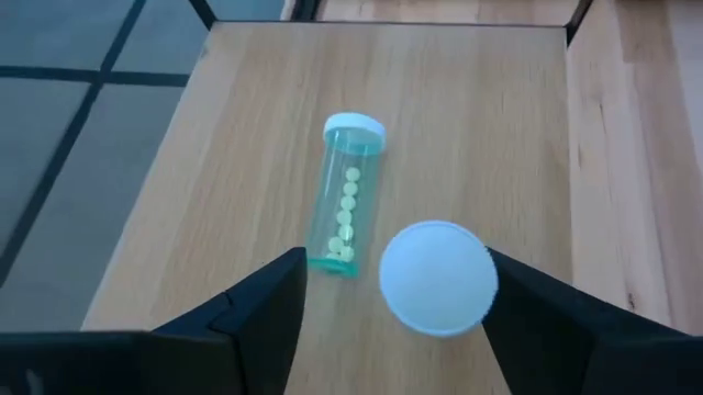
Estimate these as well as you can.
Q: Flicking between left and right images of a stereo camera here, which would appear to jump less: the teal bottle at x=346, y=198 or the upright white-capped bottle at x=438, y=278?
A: The teal bottle.
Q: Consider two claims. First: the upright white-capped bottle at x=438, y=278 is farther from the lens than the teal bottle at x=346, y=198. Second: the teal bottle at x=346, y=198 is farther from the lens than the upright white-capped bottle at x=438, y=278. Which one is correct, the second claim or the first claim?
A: The second claim.
